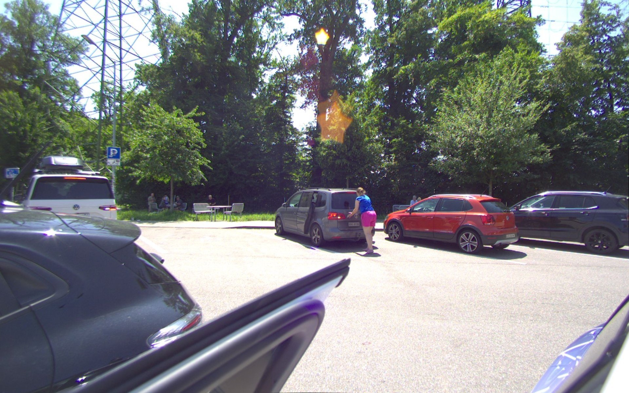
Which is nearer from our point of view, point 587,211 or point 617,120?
point 587,211

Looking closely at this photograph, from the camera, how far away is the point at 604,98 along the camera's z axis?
910 inches

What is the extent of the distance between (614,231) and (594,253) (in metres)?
0.76

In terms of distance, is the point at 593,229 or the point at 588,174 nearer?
the point at 593,229

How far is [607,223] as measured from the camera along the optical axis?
27.2 feet

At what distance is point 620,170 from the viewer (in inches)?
766

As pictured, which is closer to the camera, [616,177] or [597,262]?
[597,262]

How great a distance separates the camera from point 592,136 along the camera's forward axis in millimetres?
19084

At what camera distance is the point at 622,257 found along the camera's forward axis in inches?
302

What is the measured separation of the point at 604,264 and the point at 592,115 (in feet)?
64.3

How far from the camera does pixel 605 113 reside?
22.6 meters

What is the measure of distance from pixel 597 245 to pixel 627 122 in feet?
65.2

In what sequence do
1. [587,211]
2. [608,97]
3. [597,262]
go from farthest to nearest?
[608,97]
[587,211]
[597,262]

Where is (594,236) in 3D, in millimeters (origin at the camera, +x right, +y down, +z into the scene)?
(7494, 1119, 8586)

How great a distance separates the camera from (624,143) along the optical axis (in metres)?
20.1

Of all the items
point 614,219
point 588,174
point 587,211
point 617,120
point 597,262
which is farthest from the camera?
point 588,174

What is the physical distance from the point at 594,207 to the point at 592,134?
1510 centimetres

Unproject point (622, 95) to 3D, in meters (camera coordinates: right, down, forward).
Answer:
(21.69, -6.47, 22.56)

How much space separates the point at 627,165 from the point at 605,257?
1843 centimetres

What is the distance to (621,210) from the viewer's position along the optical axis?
8.13 m

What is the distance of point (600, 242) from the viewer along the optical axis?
8.48m

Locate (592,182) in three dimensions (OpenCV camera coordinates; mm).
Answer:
(16432, -585, 18934)

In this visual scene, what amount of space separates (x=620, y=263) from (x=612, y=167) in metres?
18.5
